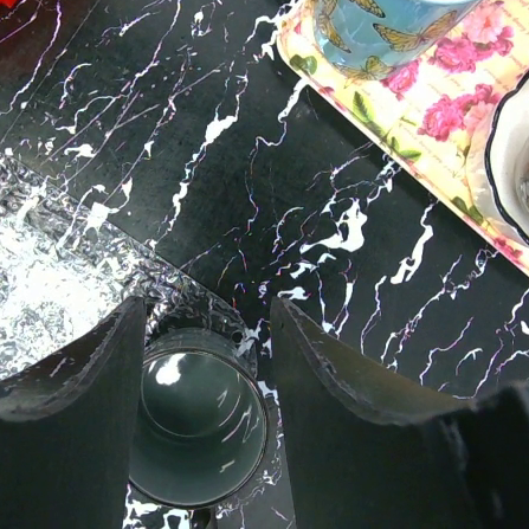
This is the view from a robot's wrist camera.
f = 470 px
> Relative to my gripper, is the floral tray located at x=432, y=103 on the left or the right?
With the gripper as reference, the floral tray located at x=432, y=103 sits to the right.
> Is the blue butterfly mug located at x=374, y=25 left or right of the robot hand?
For alignment with the blue butterfly mug located at x=374, y=25, the direction of travel is right.
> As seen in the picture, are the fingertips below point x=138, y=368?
No.
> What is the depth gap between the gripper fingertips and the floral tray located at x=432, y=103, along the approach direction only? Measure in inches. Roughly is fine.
Along the tool axis, the floral tray located at x=432, y=103 sits beyond the tool tip by 9 in.
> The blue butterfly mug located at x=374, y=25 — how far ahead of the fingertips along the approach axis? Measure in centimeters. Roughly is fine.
The forward offset of the blue butterfly mug located at x=374, y=25 from the gripper's fingertips along the approach axis is 19 cm.
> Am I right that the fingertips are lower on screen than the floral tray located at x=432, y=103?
Yes.
